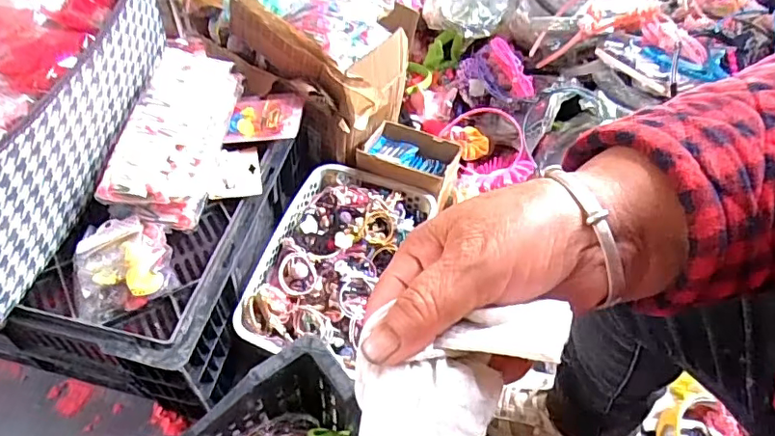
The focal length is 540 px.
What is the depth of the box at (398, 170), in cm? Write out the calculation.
Edges: (356, 149), (448, 200)
Real size ≈ 15.7 cm
Size in the image = sqrt((448 - 356)^2 + (200 - 149)^2) = 105 px
Depth = focal length * real size / size in the image = 540 * 15.7 / 105 = 80.7 cm
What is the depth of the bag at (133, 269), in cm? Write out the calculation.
Edges: (111, 218), (111, 320)
Real size ≈ 10.5 cm
Size in the image = 320 - 218 = 102 px
Depth = focal length * real size / size in the image = 540 * 10.5 / 102 = 55.6 cm
